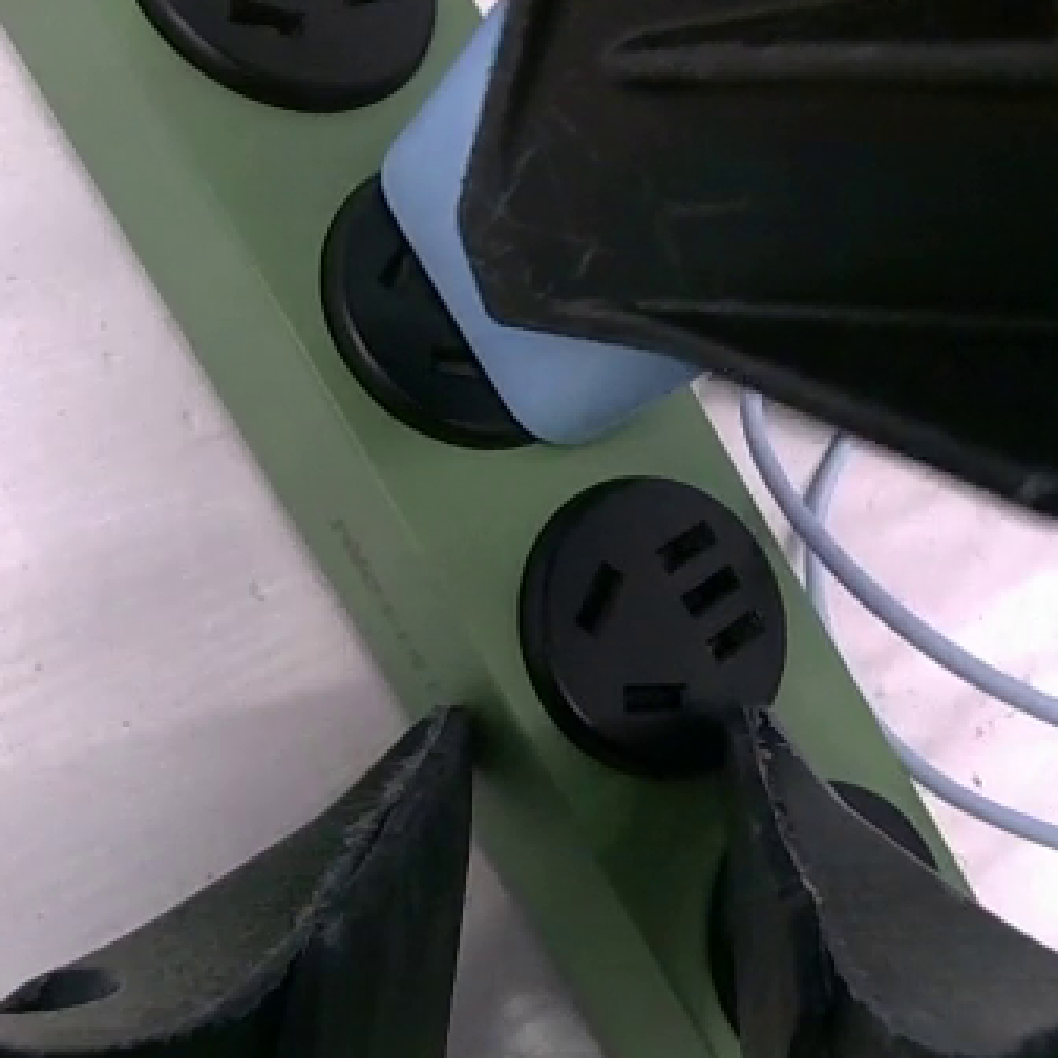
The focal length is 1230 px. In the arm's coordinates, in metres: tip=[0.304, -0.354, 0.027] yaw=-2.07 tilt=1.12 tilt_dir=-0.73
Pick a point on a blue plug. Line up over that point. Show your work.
Blue plug: at (568, 392)
Going straight down, the gripper lands at: (601, 732)
Offset right in the image ≈ -0.013 m
Offset up in the image ≈ 0.035 m
Image right, in the arm's axes = (cos(yaw), sin(yaw)) = (cos(-2.07), sin(-2.07)) = (-0.479, -0.878)
Image up, in the arm's axes = (-sin(yaw), cos(yaw)) = (0.878, -0.479)
Move = offset right * image right + offset up * image up = -0.013 * (-0.479, -0.878) + 0.035 * (0.878, -0.479) = (0.037, -0.005) m
Target = tip + move = (0.304, -0.354) + (0.037, -0.005) = (0.341, -0.359) m
Length of the move = sqrt(0.037^2 + (-0.005)^2) = 0.037 m
Lined up before moving (within 0.02 m)? 0.037 >= 0.02, so no
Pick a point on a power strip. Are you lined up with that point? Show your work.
Power strip: at (225, 187)
Going straight down, the gripper lands at: (601, 732)
Offset right in the image ≈ -0.049 m
Offset up in the image ≈ 0.058 m
Image right, in the arm's axes = (cos(yaw), sin(yaw)) = (cos(-2.07), sin(-2.07)) = (-0.479, -0.878)
Image up, in the arm's axes = (-sin(yaw), cos(yaw)) = (0.878, -0.479)
Move = offset right * image right + offset up * image up = -0.049 * (-0.479, -0.878) + 0.058 * (0.878, -0.479) = (0.074, 0.015) m
Target = tip + move = (0.304, -0.354) + (0.074, 0.015) = (0.378, -0.339) m
Length of the move = sqrt(0.074^2 + 0.015^2) = 0.076 m
Lined up (within 0.02 m)? 0.076 >= 0.02, so no
